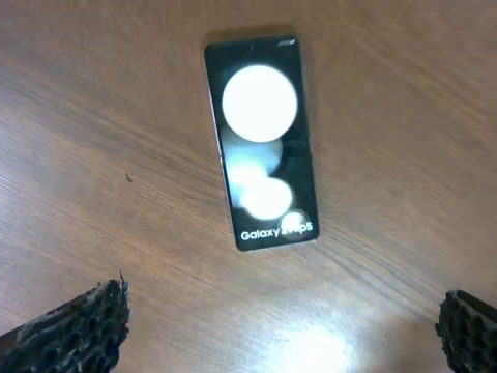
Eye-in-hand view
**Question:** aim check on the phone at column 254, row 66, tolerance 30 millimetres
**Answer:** no

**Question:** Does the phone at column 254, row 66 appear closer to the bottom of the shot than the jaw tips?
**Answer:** no

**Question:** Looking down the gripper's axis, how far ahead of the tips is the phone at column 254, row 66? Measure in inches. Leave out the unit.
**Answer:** 7.8

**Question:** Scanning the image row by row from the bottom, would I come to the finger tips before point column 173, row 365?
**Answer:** no

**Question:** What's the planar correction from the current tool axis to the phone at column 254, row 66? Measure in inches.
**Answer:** 1.1 left, then 1.7 up

